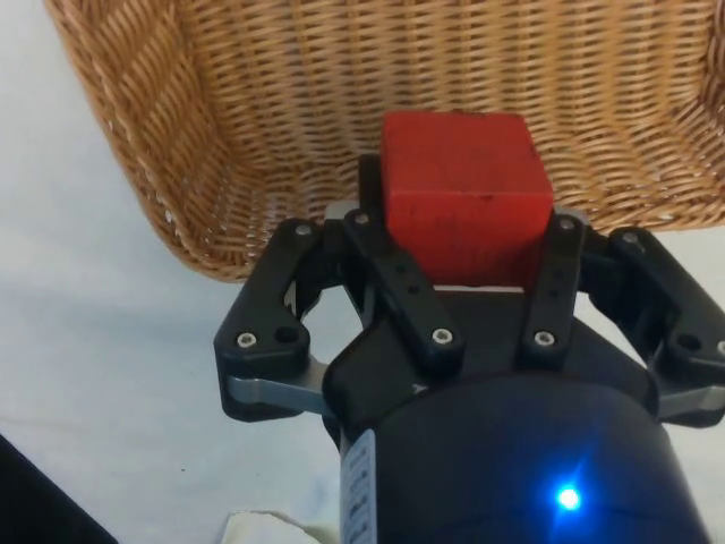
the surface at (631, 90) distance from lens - 13.2 inches
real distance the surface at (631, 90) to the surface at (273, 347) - 10.4 inches
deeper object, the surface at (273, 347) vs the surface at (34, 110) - The surface at (34, 110)
